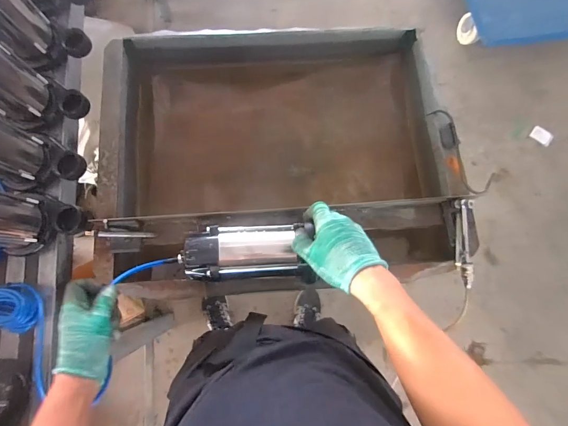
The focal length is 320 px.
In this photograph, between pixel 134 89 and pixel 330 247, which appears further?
pixel 134 89

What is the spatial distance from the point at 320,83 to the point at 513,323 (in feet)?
4.47

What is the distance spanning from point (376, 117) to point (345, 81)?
12.2cm

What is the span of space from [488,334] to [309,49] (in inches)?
51.68

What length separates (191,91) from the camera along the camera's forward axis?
77.0cm

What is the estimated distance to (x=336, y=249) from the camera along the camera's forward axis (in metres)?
0.42

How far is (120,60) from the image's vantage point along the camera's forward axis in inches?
26.34

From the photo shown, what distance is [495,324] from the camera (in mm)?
1509

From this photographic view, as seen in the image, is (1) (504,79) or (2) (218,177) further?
(1) (504,79)

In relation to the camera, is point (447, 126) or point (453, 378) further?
point (447, 126)

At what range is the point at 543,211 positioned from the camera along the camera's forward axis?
143.3cm

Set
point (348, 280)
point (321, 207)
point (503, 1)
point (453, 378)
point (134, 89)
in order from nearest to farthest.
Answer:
point (453, 378) < point (348, 280) < point (321, 207) < point (134, 89) < point (503, 1)

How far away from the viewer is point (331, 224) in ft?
1.45

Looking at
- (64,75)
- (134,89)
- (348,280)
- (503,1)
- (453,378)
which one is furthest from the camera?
(503,1)

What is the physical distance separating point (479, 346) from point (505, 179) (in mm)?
720

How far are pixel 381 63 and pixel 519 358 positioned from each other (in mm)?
1409

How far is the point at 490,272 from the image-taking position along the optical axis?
1.50 meters

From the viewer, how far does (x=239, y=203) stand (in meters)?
0.84

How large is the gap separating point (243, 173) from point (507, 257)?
4.208 ft

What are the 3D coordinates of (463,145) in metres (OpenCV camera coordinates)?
(0.850, -0.329, 1.575)

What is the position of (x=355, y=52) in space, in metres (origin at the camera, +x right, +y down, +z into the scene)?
(0.174, -0.399, 0.782)

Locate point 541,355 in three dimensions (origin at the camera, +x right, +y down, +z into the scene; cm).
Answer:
(105.0, 58.1, 142.2)

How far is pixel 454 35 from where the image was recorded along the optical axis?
1.59m
